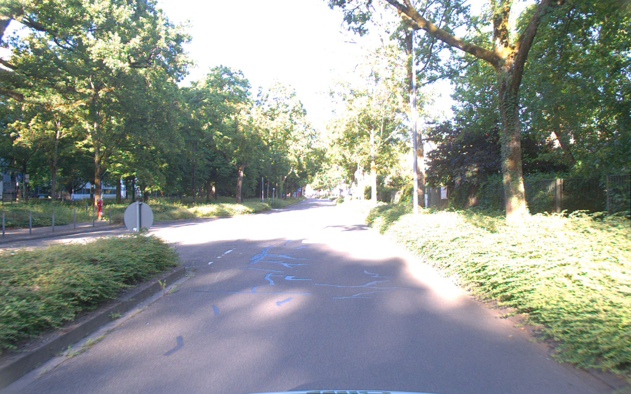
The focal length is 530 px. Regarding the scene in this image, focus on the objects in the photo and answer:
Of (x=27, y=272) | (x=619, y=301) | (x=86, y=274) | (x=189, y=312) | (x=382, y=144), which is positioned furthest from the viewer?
(x=382, y=144)

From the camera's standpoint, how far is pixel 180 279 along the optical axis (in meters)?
9.39

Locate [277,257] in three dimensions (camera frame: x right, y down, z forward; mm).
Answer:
(-1023, 1432, 12469)

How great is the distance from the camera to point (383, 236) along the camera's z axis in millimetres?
18573

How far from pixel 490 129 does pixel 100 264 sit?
71.5ft

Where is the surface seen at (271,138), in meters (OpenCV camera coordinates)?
(-4.80, -5.08, 51.37)

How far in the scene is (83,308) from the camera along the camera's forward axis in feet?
19.8

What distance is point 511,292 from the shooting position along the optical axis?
7.04 m

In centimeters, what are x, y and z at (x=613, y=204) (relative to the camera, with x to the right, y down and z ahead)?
(798, 26, 1446)

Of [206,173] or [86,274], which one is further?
[206,173]

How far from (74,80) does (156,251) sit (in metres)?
20.4

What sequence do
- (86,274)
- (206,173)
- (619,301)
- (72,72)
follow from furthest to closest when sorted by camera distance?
1. (206,173)
2. (72,72)
3. (86,274)
4. (619,301)

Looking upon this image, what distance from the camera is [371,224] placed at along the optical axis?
83.9ft

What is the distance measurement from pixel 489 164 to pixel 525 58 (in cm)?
1691

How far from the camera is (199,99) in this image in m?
44.4

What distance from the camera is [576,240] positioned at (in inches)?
271

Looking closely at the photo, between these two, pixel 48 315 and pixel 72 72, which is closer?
pixel 48 315

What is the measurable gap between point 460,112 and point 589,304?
946 inches

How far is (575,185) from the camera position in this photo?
1778 centimetres

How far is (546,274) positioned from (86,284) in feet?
17.7

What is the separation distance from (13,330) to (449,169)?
88.9ft

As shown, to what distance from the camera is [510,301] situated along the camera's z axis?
671 centimetres

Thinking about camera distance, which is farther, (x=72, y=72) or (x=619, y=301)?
(x=72, y=72)
